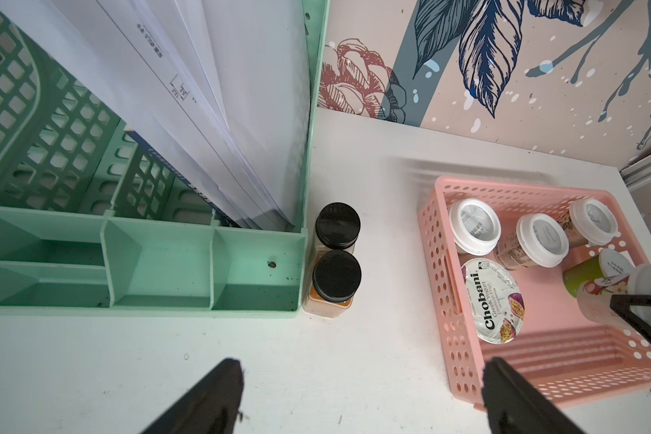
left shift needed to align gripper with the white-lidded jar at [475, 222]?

No

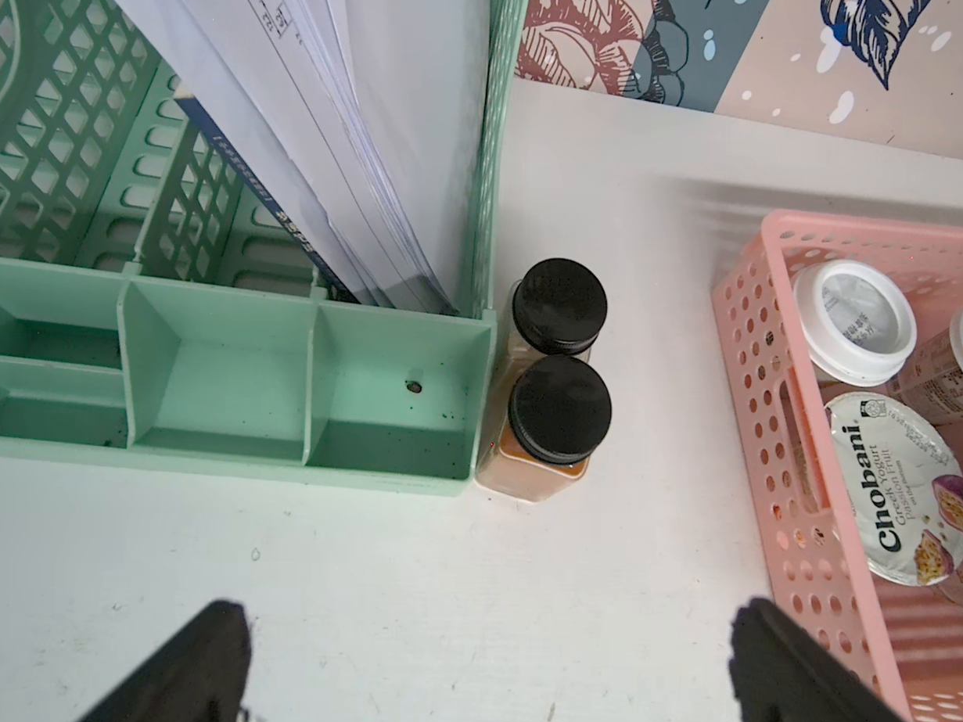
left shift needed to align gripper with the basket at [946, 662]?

No

